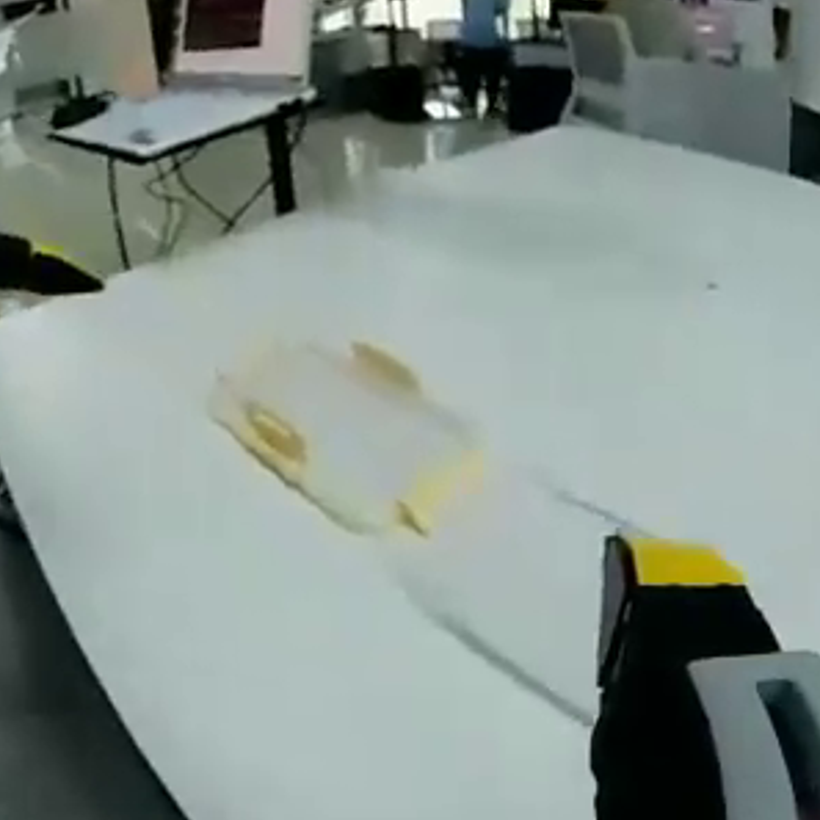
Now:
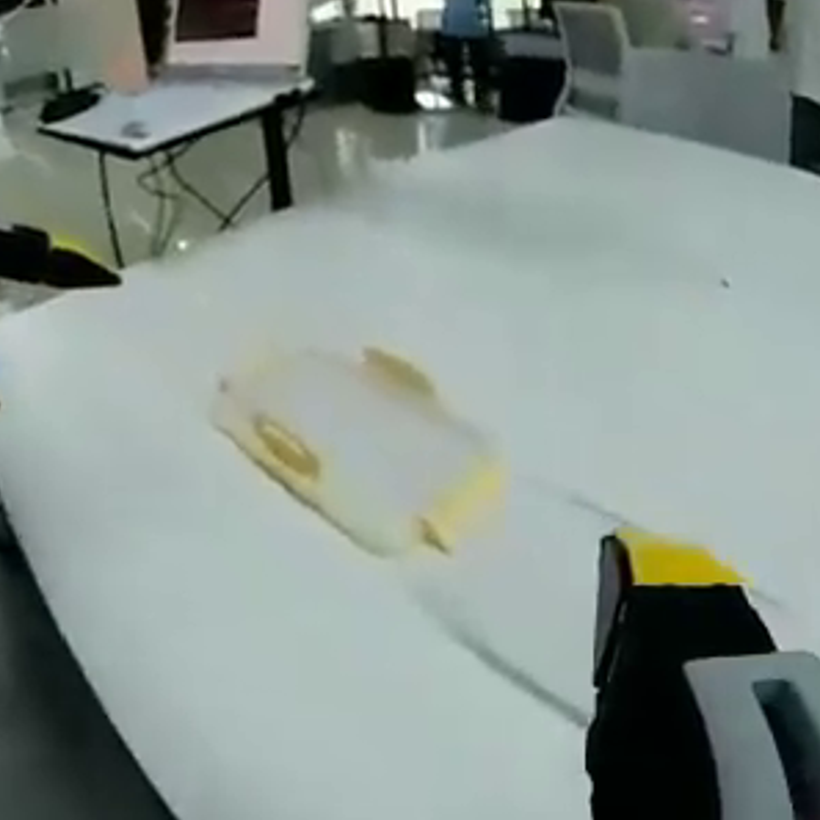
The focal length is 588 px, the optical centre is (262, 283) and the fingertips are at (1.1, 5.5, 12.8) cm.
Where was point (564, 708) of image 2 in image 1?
[545, 691]
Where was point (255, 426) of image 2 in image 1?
[248, 416]
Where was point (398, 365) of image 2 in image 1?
[384, 359]
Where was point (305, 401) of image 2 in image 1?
[297, 394]
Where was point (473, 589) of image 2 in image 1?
[457, 575]
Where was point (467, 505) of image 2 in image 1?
[446, 489]
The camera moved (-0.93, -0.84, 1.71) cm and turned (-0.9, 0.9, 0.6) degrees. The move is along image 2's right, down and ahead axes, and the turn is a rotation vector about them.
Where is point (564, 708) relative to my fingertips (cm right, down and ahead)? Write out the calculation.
Same point in image 1: (545, 691)
Lens distortion: too large to triangulate
Estimated depth ≈ 17.3 cm
Right of the camera ≈ 12.7 cm
Down from the camera ≈ 17.8 cm
From the fingertips = (right, down, depth) - fingertips = (12.7, 17.8, 17.3) - (1.1, 5.5, 12.8) = (11.6, 12.3, 4.5) cm
Between the fingers? no
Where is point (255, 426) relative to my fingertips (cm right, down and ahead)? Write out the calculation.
Same point in image 1: (248, 416)
Lens distortion: too large to triangulate
Estimated depth ≈ 34.4 cm
Right of the camera = (x - centre x) × depth / focal length = (255 - 262) × 34.4 / 588 = -0.4 cm
Down from the camera = (y - centre y) × depth / focal length = (426 - 283) × 34.4 / 588 = 8.4 cm
From the fingertips = (right, down, depth) - fingertips = (-0.4, 8.4, 34.4) - (1.1, 5.5, 12.8) = (-1.5, 2.9, 21.6) cm
Between the fingers? no
